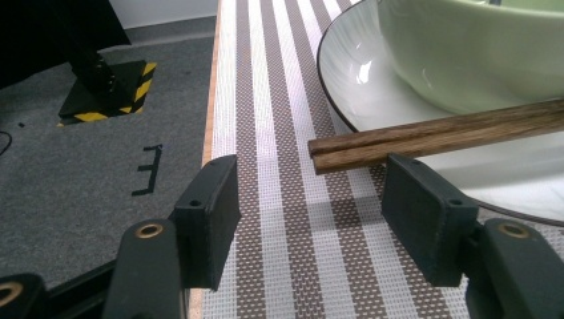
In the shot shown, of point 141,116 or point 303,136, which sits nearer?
point 303,136

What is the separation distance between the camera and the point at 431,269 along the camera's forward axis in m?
0.07

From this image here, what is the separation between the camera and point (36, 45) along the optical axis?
3.437 ft

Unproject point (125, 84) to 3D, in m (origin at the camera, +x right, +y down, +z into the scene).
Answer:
(-0.658, -0.315, 1.203)

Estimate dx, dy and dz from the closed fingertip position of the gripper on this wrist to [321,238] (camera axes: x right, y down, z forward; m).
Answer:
(0.007, 0.027, 0.013)

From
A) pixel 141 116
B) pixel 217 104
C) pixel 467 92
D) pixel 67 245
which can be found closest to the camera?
pixel 467 92

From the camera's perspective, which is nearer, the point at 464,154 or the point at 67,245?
the point at 464,154

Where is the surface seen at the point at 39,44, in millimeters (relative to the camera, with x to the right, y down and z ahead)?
(-890, -421, 1047)

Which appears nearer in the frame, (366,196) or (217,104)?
(366,196)

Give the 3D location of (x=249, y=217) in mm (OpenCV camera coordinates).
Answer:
(-16, 27, 136)

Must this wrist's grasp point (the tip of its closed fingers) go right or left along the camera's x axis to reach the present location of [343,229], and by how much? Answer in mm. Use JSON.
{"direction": "right", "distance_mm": 18}

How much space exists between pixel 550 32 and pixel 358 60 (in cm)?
10.0

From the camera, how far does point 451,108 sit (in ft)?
0.47

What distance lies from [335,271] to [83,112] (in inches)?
51.09

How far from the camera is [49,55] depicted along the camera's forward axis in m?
1.08

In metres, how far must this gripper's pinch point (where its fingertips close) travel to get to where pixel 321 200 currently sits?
0.03

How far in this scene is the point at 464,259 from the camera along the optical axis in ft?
0.22

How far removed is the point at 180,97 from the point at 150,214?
0.51m

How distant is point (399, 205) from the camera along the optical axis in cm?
8.7

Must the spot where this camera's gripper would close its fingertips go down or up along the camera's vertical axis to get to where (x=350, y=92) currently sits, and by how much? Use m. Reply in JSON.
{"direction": "up", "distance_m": 0.045}

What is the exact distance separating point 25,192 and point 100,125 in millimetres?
314

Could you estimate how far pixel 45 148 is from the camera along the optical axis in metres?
1.03

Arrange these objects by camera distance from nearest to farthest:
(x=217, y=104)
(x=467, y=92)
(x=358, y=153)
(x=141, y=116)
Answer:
1. (x=358, y=153)
2. (x=467, y=92)
3. (x=217, y=104)
4. (x=141, y=116)

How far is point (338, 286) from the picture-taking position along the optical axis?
0.11 meters

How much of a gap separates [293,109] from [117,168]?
0.95m

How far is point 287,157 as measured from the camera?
0.15 metres

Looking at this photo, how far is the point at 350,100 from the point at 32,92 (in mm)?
1590
